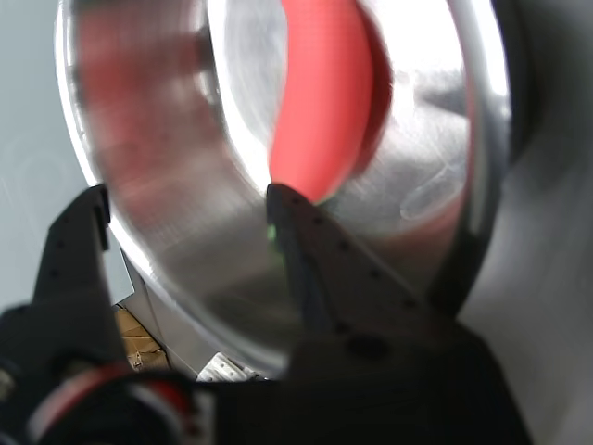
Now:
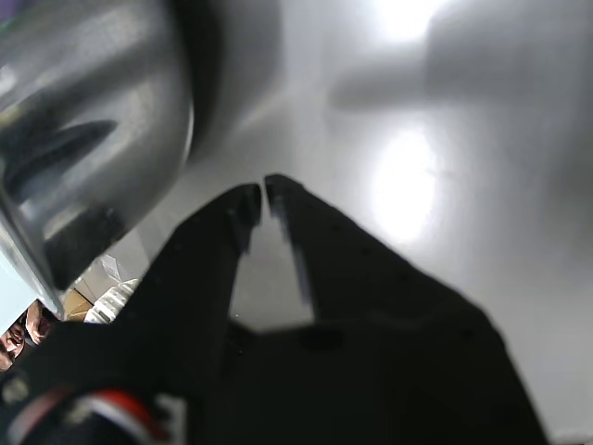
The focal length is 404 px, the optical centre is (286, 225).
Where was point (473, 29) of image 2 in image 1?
out of view
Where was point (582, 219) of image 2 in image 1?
out of view
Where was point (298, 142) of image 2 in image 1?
[567, 229]
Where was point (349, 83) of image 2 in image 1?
out of view
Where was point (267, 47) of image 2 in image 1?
[576, 142]
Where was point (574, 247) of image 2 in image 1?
out of view
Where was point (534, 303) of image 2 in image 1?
out of view
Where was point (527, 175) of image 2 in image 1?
out of view
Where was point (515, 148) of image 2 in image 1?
out of view
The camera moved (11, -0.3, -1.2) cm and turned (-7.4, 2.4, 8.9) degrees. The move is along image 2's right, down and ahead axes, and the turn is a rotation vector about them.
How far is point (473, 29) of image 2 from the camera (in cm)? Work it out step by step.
In image 1: out of view, so can't triangulate
Estimated depth ≈ 8.8 cm
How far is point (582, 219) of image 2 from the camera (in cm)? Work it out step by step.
In image 1: out of view, so can't triangulate
Estimated depth ≈ 10.1 cm
